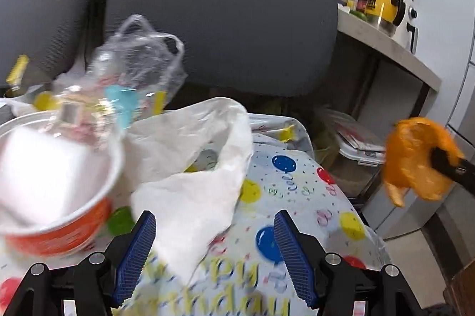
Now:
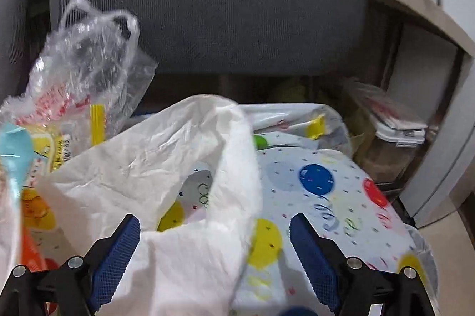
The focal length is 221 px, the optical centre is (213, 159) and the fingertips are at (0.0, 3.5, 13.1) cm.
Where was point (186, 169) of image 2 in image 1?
[210, 136]
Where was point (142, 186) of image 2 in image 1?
[183, 143]
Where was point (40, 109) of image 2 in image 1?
[101, 87]
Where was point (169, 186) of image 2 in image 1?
[199, 145]
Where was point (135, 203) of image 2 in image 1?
[175, 154]
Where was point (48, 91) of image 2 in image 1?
[110, 76]
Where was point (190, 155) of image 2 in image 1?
[212, 129]
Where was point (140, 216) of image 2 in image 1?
[177, 162]
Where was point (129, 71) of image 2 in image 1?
[171, 75]
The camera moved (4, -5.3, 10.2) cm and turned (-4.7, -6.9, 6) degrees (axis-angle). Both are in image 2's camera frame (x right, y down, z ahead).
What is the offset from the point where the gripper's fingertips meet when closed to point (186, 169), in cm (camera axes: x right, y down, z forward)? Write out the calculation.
Same point in image 1: (210, 136)
Lens distortion: small
Without the rotation = (210, 136) rotated by (4.7, 6.9, -6) degrees = (233, 116)
Shift in y = 116 − 169 = -53 px
Pixels from centre = 116 − 159 = -43 px
Depth = (focal length × move down − pixels from centre × move ahead) / shift = (221 × (-5.3) − (-43) × 10.2) / (-53) = (-1171.3 − (-438.6)) / (-53) = -732.7 / (-53) = 13.8 cm
Right of the camera = (x − centre x) × depth / focal length = (186 − 213) × 13.8 / 221 = -1.7 cm
Down from the camera = (y − centre y) × depth / focal length = (169 − 159) × 13.8 / 221 = 0.6 cm
Offset = (right, down, depth) − fingertips = (-1.7, 0.6, 13.8) − (0.0, 3.5, 13.1) = (-1.7, -2.9, 0.7) cm
Is that point where the fingertips would close? no
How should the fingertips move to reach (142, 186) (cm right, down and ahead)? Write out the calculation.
Same point in image 1: (183, 143)
Lens distortion: small
Without the rotation = (183, 143) rotated by (4.7, 6.9, -6) degrees = (207, 127)
Shift in x = 207 − 142 = 65 px
Pixels from centre = 207 − 213 = -6 px
Depth = (focal length × move right − pixels from centre × move ahead) / shift = (221 × 4 − (-6) × 10.2) / 65 = (884 − (-61.2)) / 65 = 945.2 / 65 = 14.5 cm
Right of the camera ≈ -4.8 cm
Down from the camera ≈ 1.9 cm
Offset = (right, down, depth) − fingertips = (-4.8, 1.9, 14.5) − (0.0, 3.5, 13.1) = (-4.8, -1.6, 1.4) cm
Is that point where the fingertips would close? no
